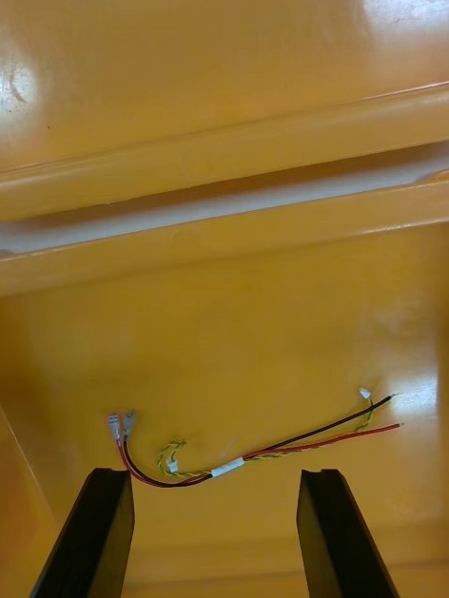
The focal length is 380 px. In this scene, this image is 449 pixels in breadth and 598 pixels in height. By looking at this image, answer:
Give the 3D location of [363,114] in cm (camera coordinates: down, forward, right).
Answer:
(-5.7, 11.7, 4.3)

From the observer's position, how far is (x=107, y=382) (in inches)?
8.93

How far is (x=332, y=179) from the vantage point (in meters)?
0.181

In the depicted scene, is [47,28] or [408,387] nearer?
[47,28]

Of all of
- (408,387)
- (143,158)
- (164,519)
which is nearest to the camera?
(143,158)

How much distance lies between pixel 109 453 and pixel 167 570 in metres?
0.122

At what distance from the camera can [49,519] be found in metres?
0.268

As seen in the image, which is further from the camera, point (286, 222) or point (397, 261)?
point (397, 261)

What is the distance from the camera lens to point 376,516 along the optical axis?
26.6cm

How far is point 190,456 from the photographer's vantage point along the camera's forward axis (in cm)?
24.6

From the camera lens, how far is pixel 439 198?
4.90 inches

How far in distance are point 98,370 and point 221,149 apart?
0.157 meters

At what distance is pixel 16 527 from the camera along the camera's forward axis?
23.7cm

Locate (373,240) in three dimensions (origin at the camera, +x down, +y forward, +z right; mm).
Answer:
(-31, 195, 77)

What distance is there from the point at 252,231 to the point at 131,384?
0.140 m

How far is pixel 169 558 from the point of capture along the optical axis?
0.285 metres

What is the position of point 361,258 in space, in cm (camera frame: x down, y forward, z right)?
(-2.2, 19.8, 7.2)

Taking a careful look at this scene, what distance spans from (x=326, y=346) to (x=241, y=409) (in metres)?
0.065

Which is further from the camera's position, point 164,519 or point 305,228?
point 164,519

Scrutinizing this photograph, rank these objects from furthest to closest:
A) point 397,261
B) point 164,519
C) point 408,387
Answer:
point 164,519, point 408,387, point 397,261

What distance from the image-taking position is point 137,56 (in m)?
0.166

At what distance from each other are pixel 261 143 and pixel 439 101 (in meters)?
0.055

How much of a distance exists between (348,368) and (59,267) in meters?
0.167
